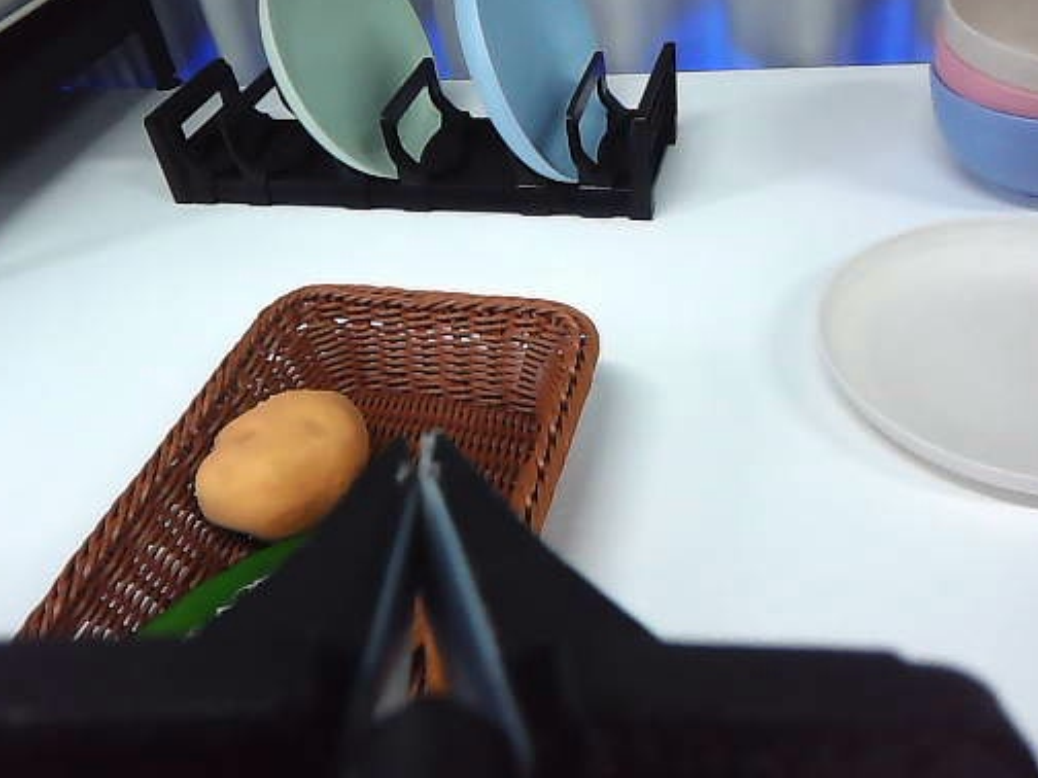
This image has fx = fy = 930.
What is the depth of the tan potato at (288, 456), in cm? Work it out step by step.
Real size ≈ 8.2 cm
Endpoints: (220, 525), (347, 398)
Size in pixels = √((347 − 220)² + (525 − 398)²) = 180 px
Depth = focal length × real size ÷ size in pixels = 930 × 8.2 ÷ 180 = 42.4 cm
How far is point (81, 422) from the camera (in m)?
0.569
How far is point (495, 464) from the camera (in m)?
0.469
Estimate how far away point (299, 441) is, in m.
0.423
